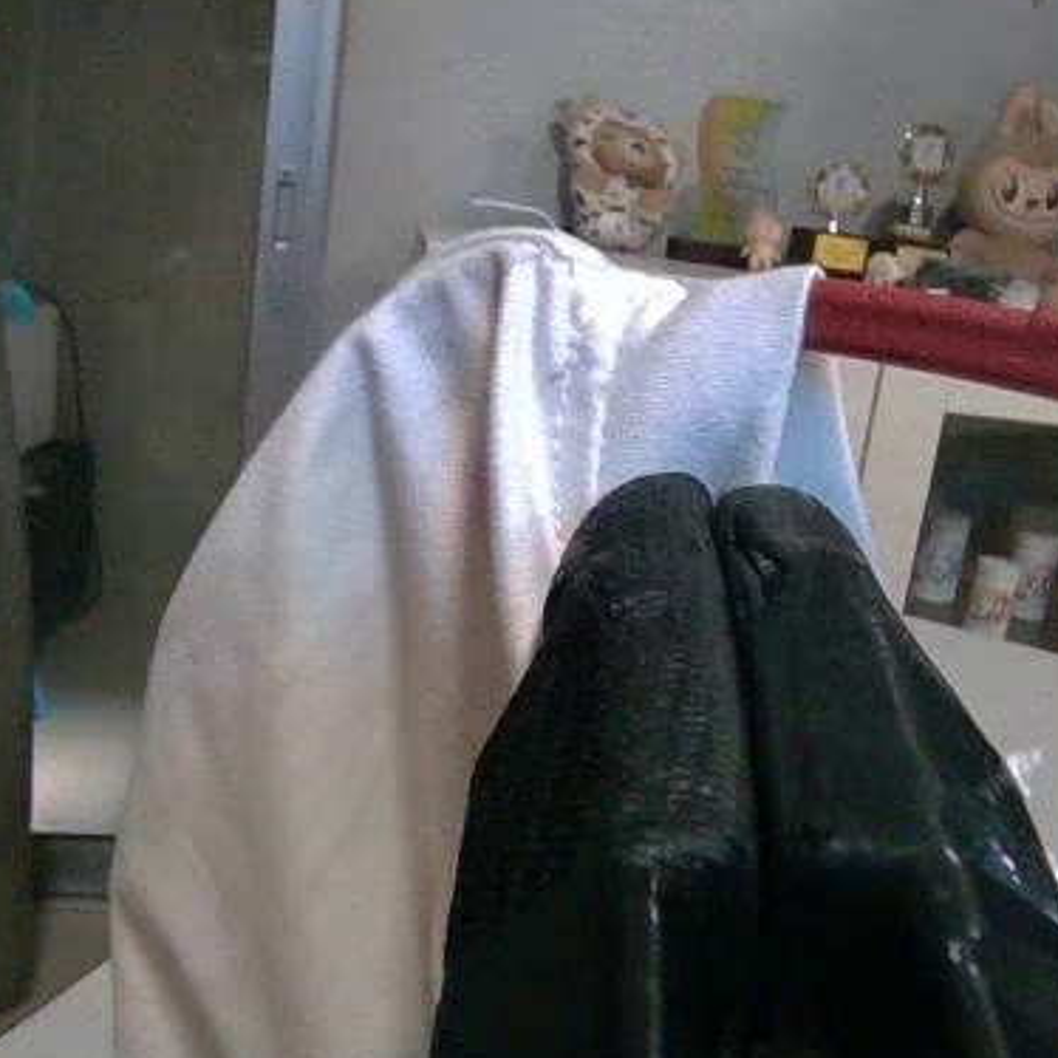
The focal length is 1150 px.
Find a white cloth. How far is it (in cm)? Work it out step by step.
Position in the image: (357, 603)
Edge pixels: (116, 1031), (740, 277)
Size in the image = sqrt((740 - 116)**2 + (1031 - 277)**2) = 979 px
True size ~ 11.7 cm
Distance = focal length * true size / size in the image = 1150 * 11.7 / 979 = 13.7 cm
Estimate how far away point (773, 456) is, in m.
0.118
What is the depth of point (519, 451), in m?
0.120
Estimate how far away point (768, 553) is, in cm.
8.6
